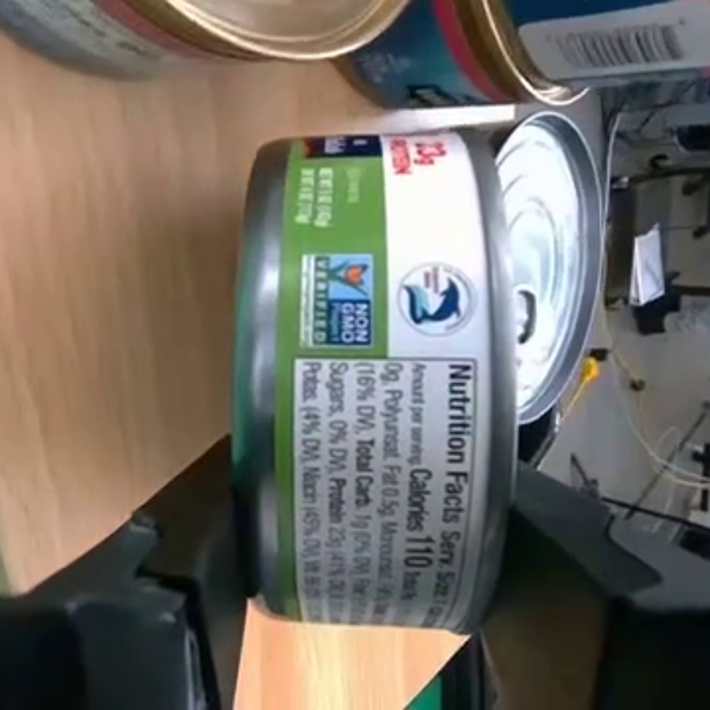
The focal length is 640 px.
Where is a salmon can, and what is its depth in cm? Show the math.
Position in the image: (119, 38)
Endpoints: (18, 39), (367, 39)
Size in the image = 367 − 18 = 349 px
True size ≈ 5.6 cm
Distance = focal length × true size / size in the image = 640 × 5.6 / 349 = 10.3 cm
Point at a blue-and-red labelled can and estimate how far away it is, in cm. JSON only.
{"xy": [596, 42], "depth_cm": 12.3}
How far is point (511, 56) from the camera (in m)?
0.131
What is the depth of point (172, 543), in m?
0.068
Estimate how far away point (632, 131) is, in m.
2.584
